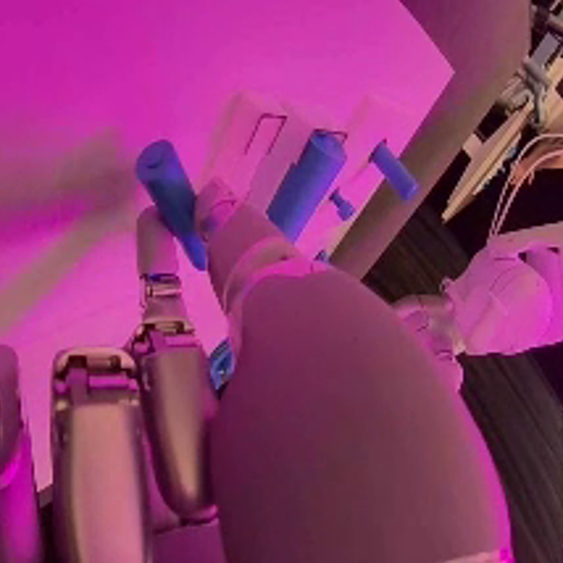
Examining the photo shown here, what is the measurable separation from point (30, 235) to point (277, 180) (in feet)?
0.392

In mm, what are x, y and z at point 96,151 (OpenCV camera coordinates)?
(-64, -38, 110)

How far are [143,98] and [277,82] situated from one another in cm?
6.9

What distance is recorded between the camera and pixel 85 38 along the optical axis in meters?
0.082

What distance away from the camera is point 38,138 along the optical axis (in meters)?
0.089

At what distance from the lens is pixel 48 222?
111 millimetres

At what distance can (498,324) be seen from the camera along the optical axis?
0.359 meters

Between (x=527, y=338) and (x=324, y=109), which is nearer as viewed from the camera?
(x=324, y=109)

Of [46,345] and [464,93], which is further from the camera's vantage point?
[464,93]

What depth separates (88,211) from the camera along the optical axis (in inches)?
4.88

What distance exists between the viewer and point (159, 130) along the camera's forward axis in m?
0.126

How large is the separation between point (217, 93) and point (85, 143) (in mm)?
55

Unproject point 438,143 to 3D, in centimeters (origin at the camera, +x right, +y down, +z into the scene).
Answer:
(22.5, -15.8, 47.3)

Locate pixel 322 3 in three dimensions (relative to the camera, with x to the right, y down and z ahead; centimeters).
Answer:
(2.1, -9.9, 14.2)

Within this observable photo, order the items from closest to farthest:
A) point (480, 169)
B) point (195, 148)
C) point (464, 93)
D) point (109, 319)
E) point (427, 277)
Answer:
point (195, 148) < point (109, 319) < point (464, 93) < point (480, 169) < point (427, 277)

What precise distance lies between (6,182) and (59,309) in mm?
68

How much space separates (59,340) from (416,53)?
0.923 feet

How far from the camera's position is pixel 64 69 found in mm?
83

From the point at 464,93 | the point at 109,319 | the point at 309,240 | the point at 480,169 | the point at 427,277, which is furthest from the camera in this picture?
the point at 427,277

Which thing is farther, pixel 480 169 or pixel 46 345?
pixel 480 169

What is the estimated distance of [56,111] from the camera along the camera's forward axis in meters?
0.089

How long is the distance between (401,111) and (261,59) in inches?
7.28

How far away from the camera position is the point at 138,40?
96mm
